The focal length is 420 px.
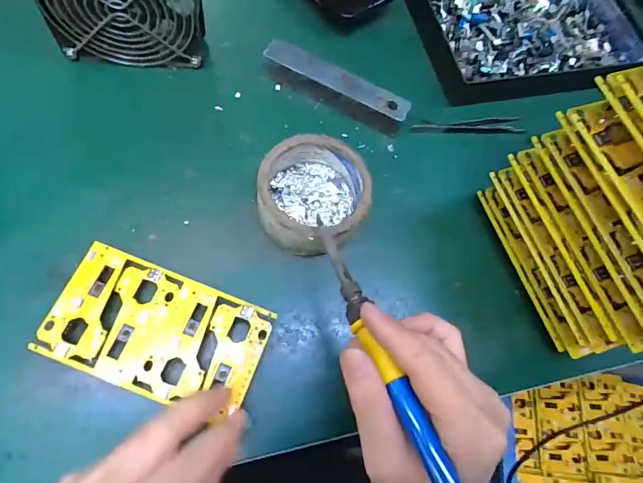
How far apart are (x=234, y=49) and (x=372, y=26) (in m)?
0.149

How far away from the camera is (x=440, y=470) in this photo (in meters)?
0.211

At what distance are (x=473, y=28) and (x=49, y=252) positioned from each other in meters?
0.439

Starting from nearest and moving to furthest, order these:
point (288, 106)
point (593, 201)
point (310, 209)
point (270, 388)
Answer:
point (593, 201) → point (270, 388) → point (310, 209) → point (288, 106)

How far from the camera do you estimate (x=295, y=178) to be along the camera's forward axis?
0.348m

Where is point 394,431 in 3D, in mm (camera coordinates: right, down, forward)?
(39, 100, 226)

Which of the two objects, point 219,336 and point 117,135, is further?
point 117,135

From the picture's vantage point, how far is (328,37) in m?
0.426

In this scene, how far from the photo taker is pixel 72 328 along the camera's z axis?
0.273 meters

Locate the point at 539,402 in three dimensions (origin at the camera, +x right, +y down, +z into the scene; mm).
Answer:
(337, 249, 660)

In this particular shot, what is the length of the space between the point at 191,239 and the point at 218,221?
1.00 inches

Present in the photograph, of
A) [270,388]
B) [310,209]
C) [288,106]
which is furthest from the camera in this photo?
[288,106]

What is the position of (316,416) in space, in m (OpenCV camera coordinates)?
(-0.004, 0.121, 0.293)

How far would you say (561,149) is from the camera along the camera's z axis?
27.2cm

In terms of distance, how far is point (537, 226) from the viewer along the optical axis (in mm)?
313

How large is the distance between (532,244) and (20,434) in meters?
0.372

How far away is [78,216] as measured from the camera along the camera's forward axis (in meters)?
0.317

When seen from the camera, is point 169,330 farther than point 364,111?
No

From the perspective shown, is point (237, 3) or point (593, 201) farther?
point (237, 3)

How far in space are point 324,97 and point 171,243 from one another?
0.194 metres

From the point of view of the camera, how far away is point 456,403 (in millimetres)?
218

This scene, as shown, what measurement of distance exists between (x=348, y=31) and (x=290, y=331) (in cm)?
31.3

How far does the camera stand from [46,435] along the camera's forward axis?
0.265 metres
